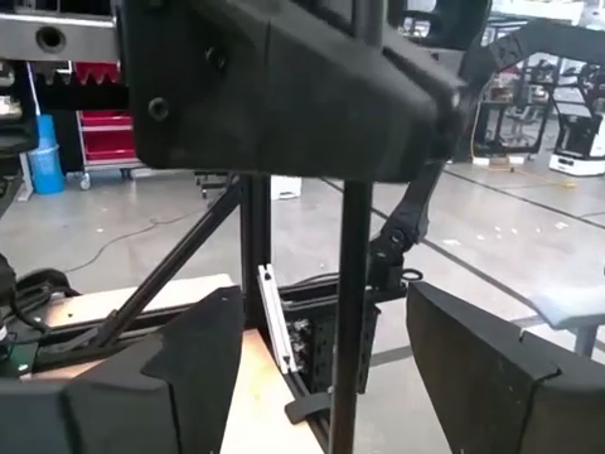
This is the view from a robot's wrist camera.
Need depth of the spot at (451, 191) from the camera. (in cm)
Somewhere near 434.6 centimeters.
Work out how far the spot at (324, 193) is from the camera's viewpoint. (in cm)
It's 412.5 centimeters away.
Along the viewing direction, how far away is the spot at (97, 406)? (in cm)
I'd estimate 4.0 centimeters.
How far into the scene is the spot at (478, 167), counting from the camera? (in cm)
Roughly 520.5 centimeters.
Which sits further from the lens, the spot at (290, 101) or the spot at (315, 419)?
It's the spot at (315, 419).
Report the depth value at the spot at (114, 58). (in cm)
9.9 centimeters.
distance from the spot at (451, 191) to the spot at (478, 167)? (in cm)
Somewhere around 113.8 centimeters.
